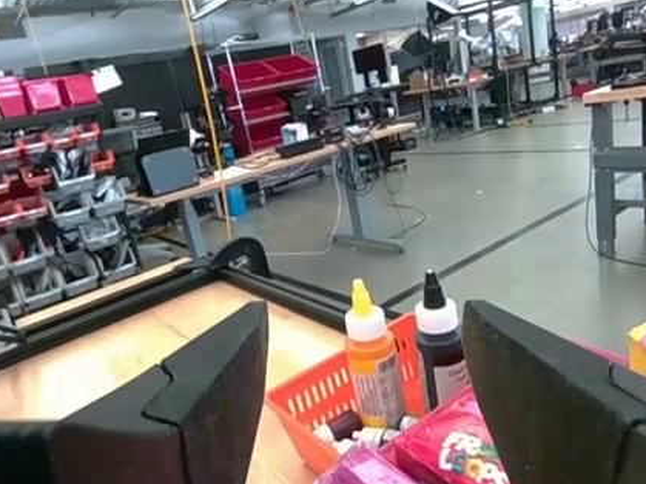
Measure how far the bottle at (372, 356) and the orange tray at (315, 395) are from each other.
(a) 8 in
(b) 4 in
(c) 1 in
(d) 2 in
d
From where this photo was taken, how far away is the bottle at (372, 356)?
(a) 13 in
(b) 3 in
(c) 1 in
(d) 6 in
a
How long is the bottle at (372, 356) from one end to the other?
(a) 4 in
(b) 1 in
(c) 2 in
a
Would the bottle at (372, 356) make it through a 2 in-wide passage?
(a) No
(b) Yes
b
